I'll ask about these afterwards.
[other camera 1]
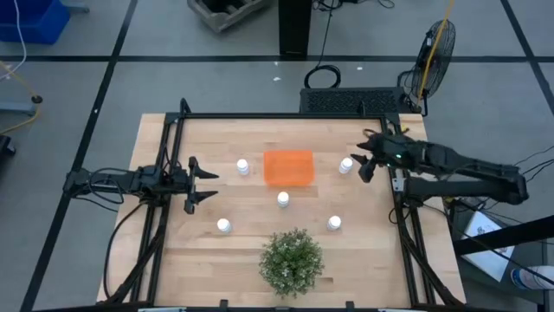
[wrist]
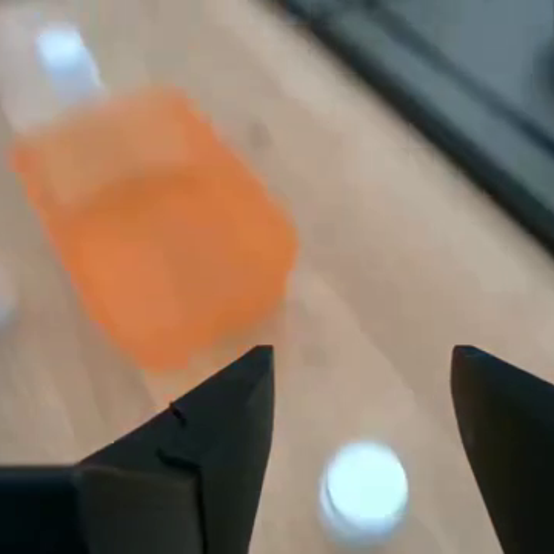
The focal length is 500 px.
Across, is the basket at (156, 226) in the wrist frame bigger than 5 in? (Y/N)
Y

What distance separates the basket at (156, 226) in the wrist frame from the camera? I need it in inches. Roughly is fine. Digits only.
15

